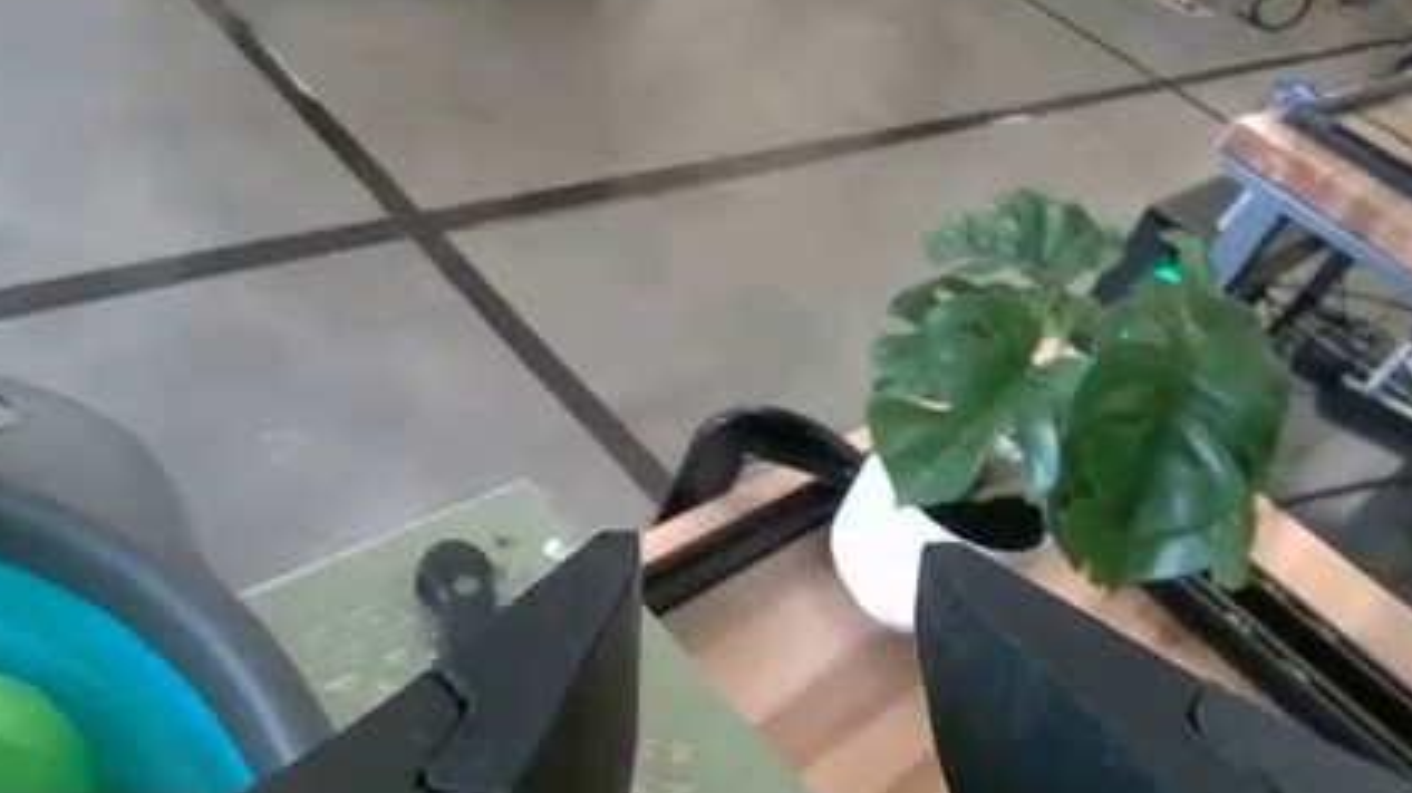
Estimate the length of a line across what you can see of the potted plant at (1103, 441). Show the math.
Actual size ≈ 15.0 cm
Edge pixels: (876, 389), (1264, 478)
Apparent size = sqrt((1264 - 876)^2 + (478 - 389)^2) = 398 px
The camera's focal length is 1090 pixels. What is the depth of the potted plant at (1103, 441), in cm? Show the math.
Depth = focal length * actual size / apparent size = 1090 * 15.0 / 398 = 41.1 cm
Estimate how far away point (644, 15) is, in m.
3.417
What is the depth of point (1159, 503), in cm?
40.7
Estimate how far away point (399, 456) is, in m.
1.746
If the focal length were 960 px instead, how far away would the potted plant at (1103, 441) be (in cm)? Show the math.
Depth = focal length * actual size / apparent size = 960 * 15.0 / 398 = 36.2 cm
